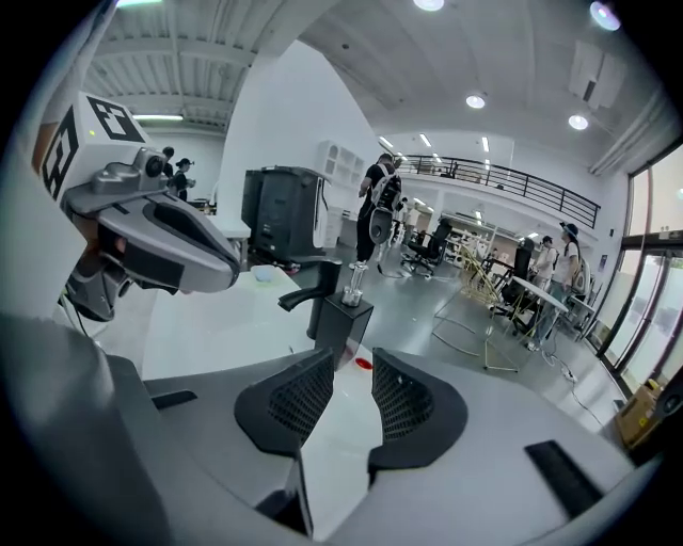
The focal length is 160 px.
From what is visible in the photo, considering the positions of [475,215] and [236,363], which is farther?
[475,215]

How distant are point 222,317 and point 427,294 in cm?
207.0

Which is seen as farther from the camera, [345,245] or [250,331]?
[345,245]

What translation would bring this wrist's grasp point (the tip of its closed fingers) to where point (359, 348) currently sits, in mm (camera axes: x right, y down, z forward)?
(29, 100, 204)

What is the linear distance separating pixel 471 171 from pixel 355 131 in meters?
3.707

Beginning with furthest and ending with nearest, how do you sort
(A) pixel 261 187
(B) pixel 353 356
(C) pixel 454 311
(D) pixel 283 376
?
(C) pixel 454 311 > (A) pixel 261 187 > (B) pixel 353 356 > (D) pixel 283 376

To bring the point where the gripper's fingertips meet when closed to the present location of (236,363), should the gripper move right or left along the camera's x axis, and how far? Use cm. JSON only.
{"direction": "left", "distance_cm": 26.4}

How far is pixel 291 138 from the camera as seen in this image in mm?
1861

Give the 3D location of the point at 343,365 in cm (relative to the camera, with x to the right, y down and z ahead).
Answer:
(-1.0, 16.4, 26.3)

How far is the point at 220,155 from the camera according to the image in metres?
2.372

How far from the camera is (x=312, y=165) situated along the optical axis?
7.709 feet

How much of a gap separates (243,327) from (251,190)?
1670mm

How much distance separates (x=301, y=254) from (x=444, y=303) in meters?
1.760

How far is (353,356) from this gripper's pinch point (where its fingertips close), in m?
0.212

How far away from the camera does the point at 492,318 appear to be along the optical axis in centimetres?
160.5

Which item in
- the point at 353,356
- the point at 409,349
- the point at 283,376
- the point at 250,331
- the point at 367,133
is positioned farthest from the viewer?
the point at 367,133

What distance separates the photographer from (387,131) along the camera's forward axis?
4181 mm

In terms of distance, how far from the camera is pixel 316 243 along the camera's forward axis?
1.766 metres

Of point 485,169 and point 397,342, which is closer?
point 397,342

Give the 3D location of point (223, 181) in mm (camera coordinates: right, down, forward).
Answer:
(-1266, -928, 1260)

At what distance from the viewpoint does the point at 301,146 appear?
204.2 cm

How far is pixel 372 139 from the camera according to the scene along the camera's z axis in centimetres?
306.3

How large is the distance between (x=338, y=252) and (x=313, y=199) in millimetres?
1308

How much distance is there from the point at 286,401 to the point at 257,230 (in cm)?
180.7

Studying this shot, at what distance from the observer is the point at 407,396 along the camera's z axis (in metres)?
0.069

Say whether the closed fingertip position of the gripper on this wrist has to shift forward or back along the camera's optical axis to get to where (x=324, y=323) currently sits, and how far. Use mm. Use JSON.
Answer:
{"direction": "forward", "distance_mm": 143}

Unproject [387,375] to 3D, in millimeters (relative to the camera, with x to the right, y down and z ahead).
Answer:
(24, 62, 86)
